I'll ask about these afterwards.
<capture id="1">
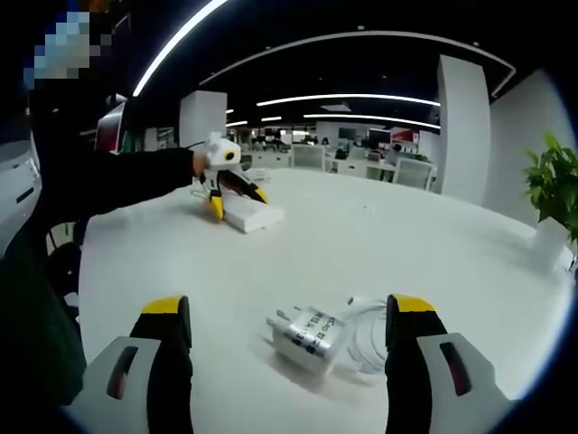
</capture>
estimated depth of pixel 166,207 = 46.6 cm
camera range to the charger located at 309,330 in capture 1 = 10.7 cm
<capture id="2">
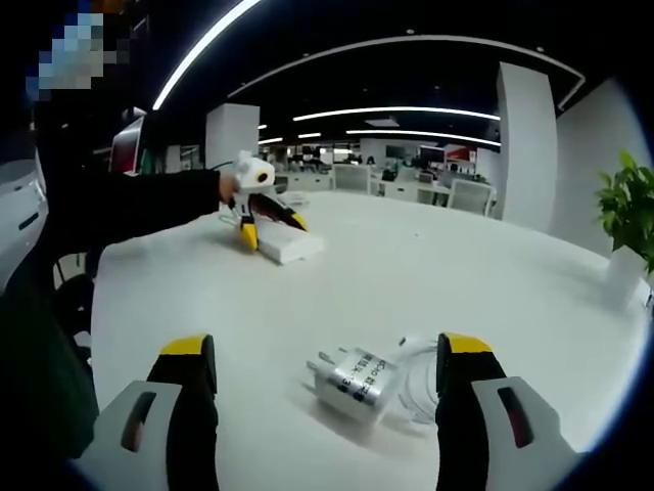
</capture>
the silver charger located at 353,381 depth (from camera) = 10.2 cm
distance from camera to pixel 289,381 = 14.2 cm
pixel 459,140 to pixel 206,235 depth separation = 376.8 cm
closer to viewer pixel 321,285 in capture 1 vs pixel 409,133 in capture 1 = pixel 321,285 in capture 1
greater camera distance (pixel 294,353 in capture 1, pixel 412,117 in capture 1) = pixel 412,117 in capture 1
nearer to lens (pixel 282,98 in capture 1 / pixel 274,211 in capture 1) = pixel 274,211 in capture 1
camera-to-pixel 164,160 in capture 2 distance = 421.2 cm
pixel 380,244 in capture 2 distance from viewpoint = 42.4 cm
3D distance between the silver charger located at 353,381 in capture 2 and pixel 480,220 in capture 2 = 86.6 cm
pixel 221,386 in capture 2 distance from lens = 12.7 cm
